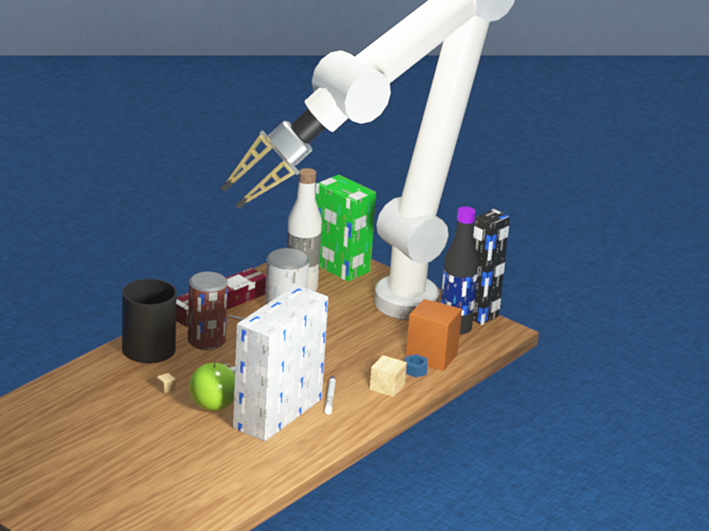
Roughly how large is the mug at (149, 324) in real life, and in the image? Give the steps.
Actual span ≈ 14.5 cm
Opposite edges: (149, 279), (149, 363)
Span in pixels = 363 - 279 = 84 px
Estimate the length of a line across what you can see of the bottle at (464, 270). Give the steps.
Actual span ≈ 5.8 cm
Opposite edges: (444, 268), (477, 272)
Span in pixels = √((477 - 444)² + (272 - 268)²) = 33 px
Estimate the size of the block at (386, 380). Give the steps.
Actual span ≈ 6.1 cm
Opposite edges: (382, 393), (393, 358)
Span in pixels = √((393 - 382)² + (393 - 358)²) = 37 px
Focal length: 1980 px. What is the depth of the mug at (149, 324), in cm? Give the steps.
Depth = focal length · actual span / span in pixels = 1980 · 14.5 / 84 = 341.8 cm
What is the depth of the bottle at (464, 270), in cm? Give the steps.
Depth = focal length · actual span / span in pixels = 1980 · 5.8 / 33 = 348.0 cm
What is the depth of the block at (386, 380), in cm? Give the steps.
Depth = focal length · actual span / span in pixels = 1980 · 6.1 / 37 = 326.4 cm
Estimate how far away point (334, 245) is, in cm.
362.4
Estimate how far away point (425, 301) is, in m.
3.395
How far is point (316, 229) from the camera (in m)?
3.527
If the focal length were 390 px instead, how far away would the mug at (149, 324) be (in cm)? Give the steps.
Depth = focal length · actual span / span in pixels = 390 · 14.5 / 84 = 67.3 cm
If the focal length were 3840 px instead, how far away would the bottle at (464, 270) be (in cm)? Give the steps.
Depth = focal length · actual span / span in pixels = 3840 · 5.8 / 33 = 674.9 cm
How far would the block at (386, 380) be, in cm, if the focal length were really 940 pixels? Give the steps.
Depth = focal length · actual span / span in pixels = 940 · 6.1 / 37 = 155.0 cm
